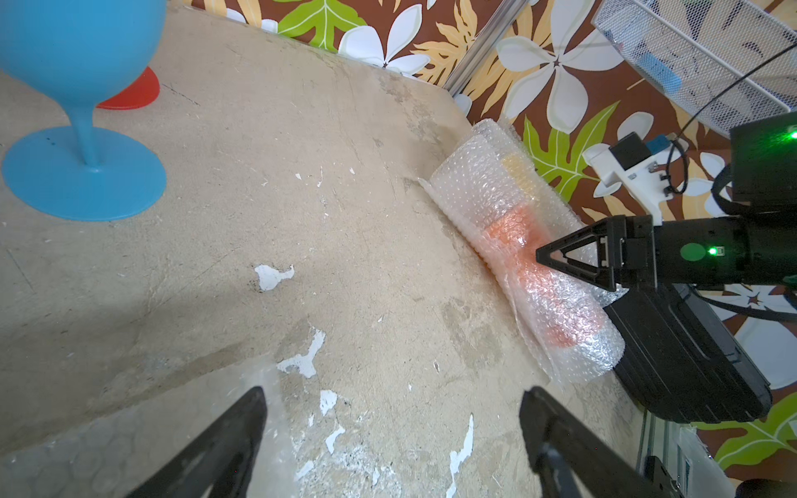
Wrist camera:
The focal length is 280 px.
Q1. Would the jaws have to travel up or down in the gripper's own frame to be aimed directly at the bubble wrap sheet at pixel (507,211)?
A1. It's down in the gripper's frame.

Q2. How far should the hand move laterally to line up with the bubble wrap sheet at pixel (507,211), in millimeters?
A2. Roughly 139 millimeters to the right.

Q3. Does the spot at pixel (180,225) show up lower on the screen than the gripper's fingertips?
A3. No.

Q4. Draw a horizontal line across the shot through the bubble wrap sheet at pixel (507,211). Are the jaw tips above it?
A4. No.

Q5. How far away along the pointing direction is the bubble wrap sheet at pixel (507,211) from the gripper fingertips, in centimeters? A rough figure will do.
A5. 27 centimeters in the pointing direction.

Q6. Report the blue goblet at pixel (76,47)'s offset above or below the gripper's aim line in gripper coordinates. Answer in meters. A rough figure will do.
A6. Go 0.10 meters up.

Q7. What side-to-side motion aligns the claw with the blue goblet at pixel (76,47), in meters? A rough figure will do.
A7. It comes to 0.13 meters to the left.

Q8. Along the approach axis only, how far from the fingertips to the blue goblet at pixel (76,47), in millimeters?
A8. Looks like 68 millimeters.

